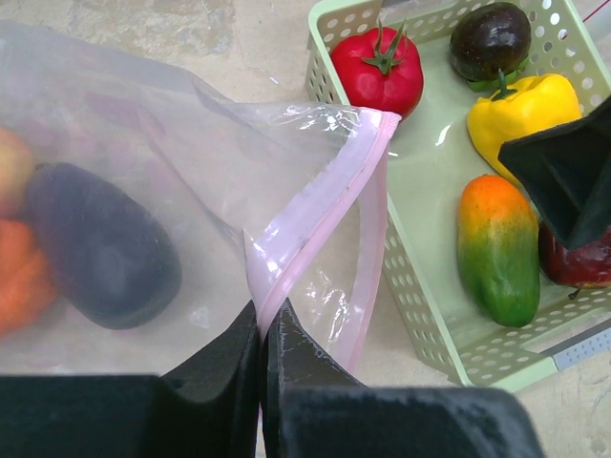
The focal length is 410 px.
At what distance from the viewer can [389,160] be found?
365 millimetres

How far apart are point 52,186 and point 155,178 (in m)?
0.08

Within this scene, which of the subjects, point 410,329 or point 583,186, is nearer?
point 583,186

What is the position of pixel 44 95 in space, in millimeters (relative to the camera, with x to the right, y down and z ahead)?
(-213, -108, 325)

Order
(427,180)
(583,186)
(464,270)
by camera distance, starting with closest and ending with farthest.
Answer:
(583,186) < (464,270) < (427,180)

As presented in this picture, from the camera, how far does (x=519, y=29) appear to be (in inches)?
13.36

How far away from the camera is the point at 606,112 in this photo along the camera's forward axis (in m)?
0.17

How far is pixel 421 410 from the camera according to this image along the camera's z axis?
0.03m

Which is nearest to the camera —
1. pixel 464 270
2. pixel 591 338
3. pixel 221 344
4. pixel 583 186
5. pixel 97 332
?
pixel 221 344

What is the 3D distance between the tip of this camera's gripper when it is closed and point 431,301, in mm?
150

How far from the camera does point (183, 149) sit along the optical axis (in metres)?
0.34

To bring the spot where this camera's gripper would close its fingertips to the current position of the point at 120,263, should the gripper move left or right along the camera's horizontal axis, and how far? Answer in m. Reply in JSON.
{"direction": "left", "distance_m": 0.101}

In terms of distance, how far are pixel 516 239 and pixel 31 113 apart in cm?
39.3

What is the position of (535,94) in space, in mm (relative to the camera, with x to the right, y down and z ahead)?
(178, -104, 321)

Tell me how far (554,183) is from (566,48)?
184 millimetres

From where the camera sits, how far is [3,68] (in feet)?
1.06

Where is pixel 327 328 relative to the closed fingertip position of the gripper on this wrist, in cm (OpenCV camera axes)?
(3.0, 5.3, 17.4)

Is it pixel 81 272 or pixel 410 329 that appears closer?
pixel 81 272

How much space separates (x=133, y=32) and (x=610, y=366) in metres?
0.51

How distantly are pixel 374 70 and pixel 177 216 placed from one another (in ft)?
0.62

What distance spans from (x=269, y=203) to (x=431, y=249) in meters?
0.15

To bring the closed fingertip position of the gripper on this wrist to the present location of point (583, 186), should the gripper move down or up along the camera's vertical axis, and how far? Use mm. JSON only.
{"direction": "up", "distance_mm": 46}

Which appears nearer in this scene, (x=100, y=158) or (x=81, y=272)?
(x=81, y=272)

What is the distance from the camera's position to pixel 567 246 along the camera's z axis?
0.21 m

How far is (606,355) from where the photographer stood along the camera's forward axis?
368 mm

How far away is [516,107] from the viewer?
12.75 inches

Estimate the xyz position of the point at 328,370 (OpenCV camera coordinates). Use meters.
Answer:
(0.005, 0.028, 0.081)
